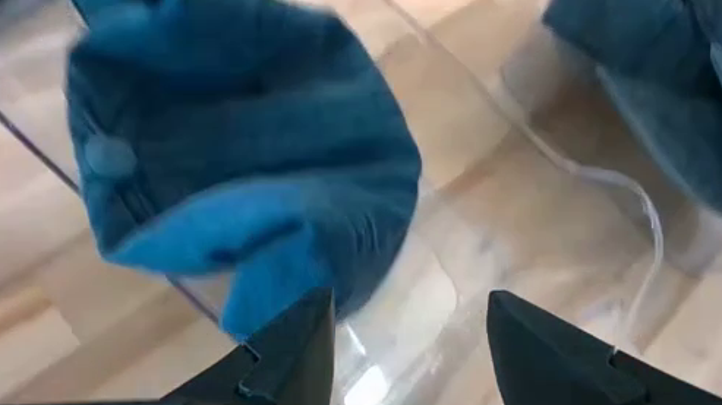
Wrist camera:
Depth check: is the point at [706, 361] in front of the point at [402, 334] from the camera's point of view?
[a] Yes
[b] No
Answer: b
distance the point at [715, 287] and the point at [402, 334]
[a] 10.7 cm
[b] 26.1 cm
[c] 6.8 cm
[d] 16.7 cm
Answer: b
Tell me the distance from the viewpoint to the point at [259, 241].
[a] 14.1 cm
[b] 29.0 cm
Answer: a
